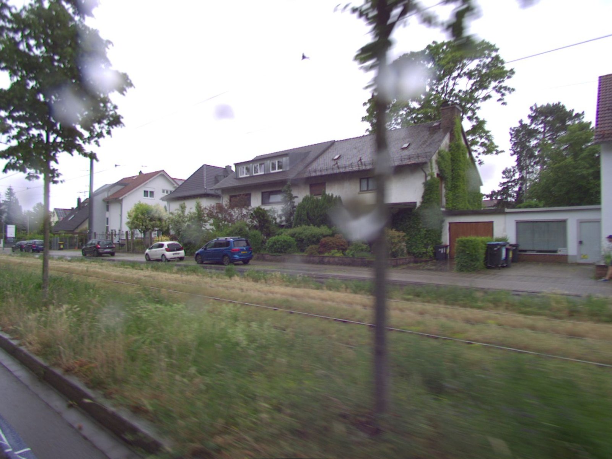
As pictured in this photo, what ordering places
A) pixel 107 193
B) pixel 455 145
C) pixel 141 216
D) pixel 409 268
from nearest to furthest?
pixel 409 268, pixel 455 145, pixel 141 216, pixel 107 193

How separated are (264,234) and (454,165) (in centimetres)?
1450

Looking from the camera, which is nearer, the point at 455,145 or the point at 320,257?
the point at 320,257

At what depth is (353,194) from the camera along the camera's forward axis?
1109 inches

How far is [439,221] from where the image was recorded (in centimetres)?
2489

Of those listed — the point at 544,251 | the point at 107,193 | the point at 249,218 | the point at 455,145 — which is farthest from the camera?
the point at 107,193

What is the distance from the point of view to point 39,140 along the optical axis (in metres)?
7.09

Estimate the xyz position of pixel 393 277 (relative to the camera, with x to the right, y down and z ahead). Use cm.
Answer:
(389, 210, 1720)

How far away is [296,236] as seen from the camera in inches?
1023

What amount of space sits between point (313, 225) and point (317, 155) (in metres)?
9.57

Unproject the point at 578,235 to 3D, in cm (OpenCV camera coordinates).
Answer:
(1461, 34, 2094)

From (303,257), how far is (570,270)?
14.1 m

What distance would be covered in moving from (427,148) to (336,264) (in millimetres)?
10274

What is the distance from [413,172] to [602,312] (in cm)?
1813

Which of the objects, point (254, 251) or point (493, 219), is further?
point (254, 251)

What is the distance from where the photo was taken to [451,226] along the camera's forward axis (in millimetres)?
25238

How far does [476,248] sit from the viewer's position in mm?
17900

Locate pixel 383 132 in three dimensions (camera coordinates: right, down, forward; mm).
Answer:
(533, -647, 2649)

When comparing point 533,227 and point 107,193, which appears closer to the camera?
point 533,227

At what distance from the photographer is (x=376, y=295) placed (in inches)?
437

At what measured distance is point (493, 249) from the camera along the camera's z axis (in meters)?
18.9

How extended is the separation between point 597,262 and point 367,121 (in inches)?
917

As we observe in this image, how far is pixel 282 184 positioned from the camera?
32.6m
